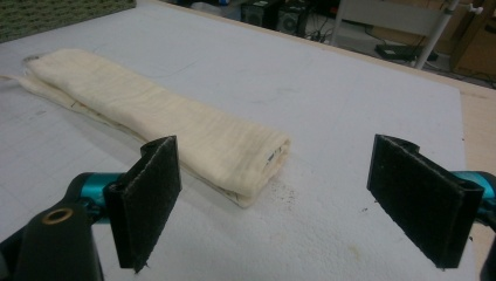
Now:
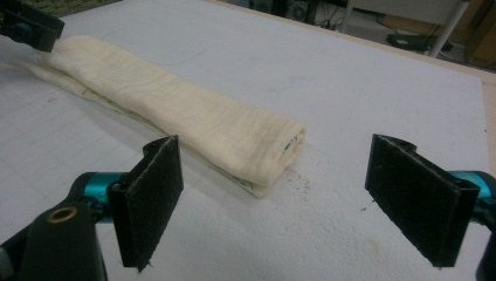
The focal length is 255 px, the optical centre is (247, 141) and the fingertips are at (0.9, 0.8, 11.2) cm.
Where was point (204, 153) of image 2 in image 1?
[190, 165]
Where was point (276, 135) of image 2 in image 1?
[261, 146]
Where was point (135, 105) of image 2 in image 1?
[123, 118]
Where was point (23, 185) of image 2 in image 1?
[9, 199]
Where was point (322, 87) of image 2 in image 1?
[308, 98]
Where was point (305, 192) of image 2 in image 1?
[290, 202]
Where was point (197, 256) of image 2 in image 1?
[182, 267]
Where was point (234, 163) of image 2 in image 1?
[219, 174]
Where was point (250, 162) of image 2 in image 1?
[235, 173]
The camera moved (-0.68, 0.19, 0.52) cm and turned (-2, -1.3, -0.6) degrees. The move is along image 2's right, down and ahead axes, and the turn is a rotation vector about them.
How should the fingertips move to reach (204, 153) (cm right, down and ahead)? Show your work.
Match in image 1: (190, 165)
Lens distortion: small
Corrected for the turn = (190, 165) rotated by (2, 1.3, 0.6) degrees = (196, 155)
Parallax in x = 196 - 204 = -8 px, too small to triangulate
Depth by eye ≈ 19.6 cm
Right of the camera = (x - centre x) * depth / focal length = (204 - 247) * 19.6 / 255 = -3.3 cm
Down from the camera = (y - centre y) * depth / focal length = (153 - 141) * 19.6 / 255 = 0.9 cm
From the fingertips = (right, down, depth) - fingertips = (-3.3, 0.9, 19.6) - (0.9, 0.8, 11.2) = (-4.2, 0.1, 8.4) cm
Between the fingers? no
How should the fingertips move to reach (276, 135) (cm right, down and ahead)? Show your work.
Match in image 1: (261, 146)
Lens distortion: small
Corrected for the turn = (261, 146) rotated by (2, 1.3, 0.6) degrees = (267, 137)
Parallax in x = 267 - 276 = -9 px, too small to triangulate
Depth by eye ≈ 19.5 cm
Right of the camera = (x - centre x) * depth / focal length = (276 - 247) * 19.5 / 255 = 2.2 cm
Down from the camera = (y - centre y) * depth / focal length = (135 - 141) * 19.5 / 255 = -0.5 cm
From the fingertips = (right, down, depth) - fingertips = (2.2, -0.5, 19.5) - (0.9, 0.8, 11.2) = (1.3, -1.3, 8.3) cm
Between the fingers? no
